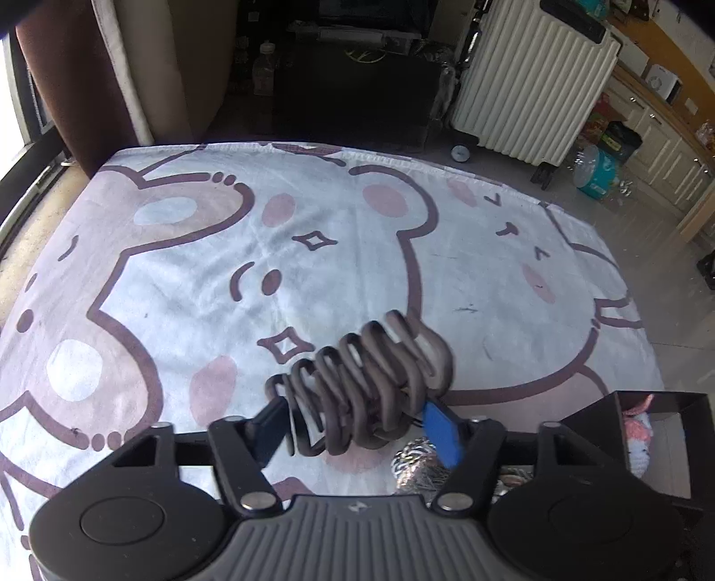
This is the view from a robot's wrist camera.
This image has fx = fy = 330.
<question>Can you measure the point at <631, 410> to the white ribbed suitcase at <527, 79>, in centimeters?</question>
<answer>It comes to 74.6 centimeters.</answer>
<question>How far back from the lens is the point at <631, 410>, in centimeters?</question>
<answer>Roughly 18.4 centimeters.</answer>
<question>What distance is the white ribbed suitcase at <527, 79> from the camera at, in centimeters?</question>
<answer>Approximately 53.3 centimeters.</answer>
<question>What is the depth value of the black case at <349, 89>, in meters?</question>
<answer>The camera is 0.549 meters from the black case at <349, 89>.</answer>
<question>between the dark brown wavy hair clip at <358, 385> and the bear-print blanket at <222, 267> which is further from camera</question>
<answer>The bear-print blanket is further away.</answer>
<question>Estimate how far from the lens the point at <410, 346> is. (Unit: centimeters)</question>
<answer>Maybe 15.0 centimeters.</answer>
